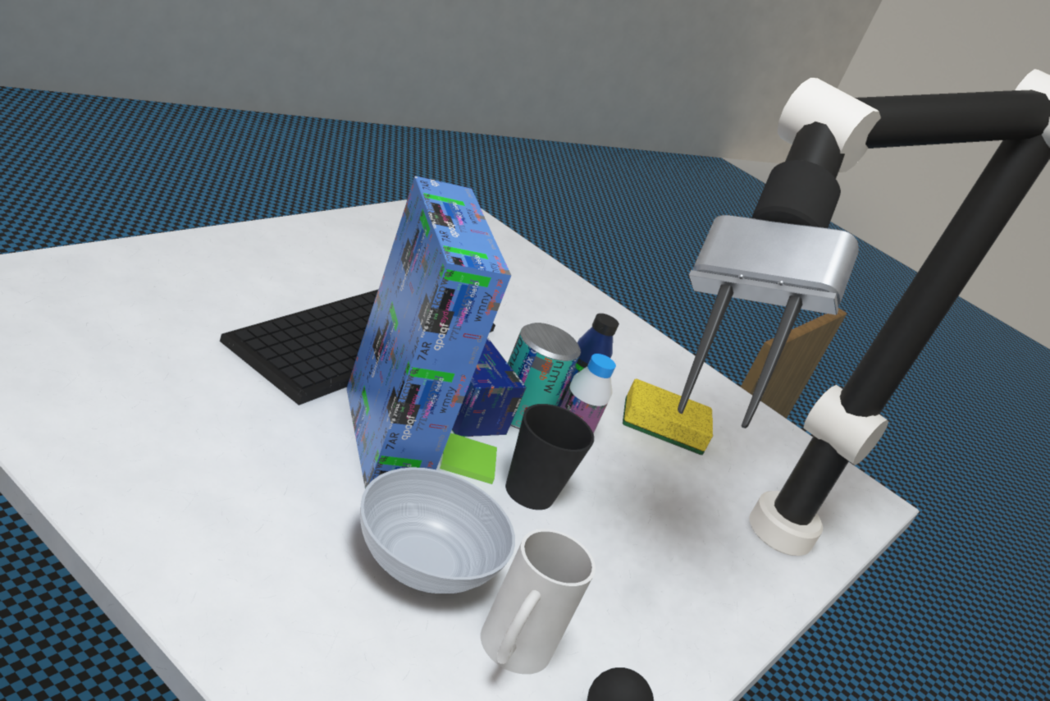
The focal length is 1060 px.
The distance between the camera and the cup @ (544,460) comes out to 108.5 cm.
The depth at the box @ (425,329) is 96.2 cm.
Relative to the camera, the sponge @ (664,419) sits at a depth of 132.3 cm.
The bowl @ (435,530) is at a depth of 103.5 cm.
